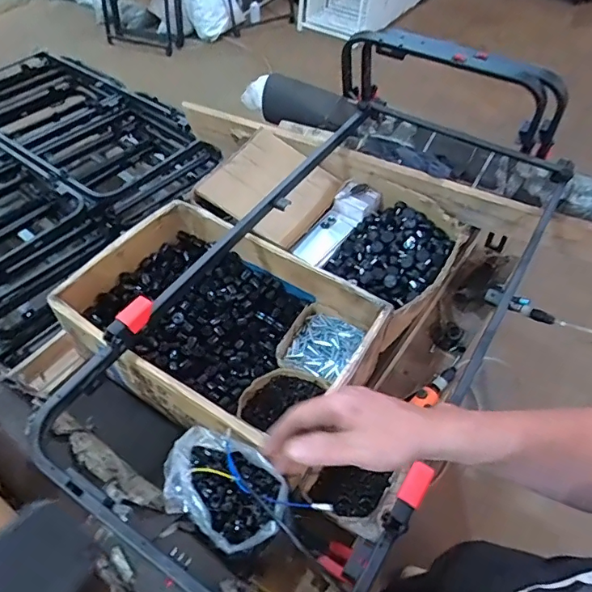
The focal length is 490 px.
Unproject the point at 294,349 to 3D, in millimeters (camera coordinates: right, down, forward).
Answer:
(-2, 104, 960)

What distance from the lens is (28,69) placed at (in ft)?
7.24

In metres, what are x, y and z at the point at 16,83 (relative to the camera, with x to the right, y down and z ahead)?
(-1.269, -0.964, 2.248)

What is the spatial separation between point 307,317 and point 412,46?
2.196ft

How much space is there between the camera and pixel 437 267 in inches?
39.31

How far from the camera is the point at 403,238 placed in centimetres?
107.6

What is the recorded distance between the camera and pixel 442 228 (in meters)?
1.10

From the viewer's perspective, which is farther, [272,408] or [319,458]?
[272,408]

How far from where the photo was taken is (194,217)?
1043mm

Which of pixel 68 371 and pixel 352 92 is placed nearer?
pixel 68 371

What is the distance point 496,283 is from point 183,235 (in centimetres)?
73.3

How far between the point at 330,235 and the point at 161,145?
4.448ft

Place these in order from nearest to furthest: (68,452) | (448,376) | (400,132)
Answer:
1. (68,452)
2. (448,376)
3. (400,132)

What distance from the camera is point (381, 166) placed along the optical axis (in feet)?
3.75

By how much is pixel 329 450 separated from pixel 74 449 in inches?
16.54

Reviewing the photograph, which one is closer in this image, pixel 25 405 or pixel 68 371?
pixel 25 405

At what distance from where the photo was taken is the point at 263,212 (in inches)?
38.85

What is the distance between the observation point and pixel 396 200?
114.4cm

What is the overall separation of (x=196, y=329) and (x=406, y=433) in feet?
2.00

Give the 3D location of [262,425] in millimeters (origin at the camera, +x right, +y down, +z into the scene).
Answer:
(-58, 226, 861)

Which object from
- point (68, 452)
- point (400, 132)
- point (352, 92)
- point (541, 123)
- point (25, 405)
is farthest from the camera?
point (352, 92)

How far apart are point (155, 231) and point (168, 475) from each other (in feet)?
1.77

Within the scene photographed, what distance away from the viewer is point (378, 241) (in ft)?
3.47
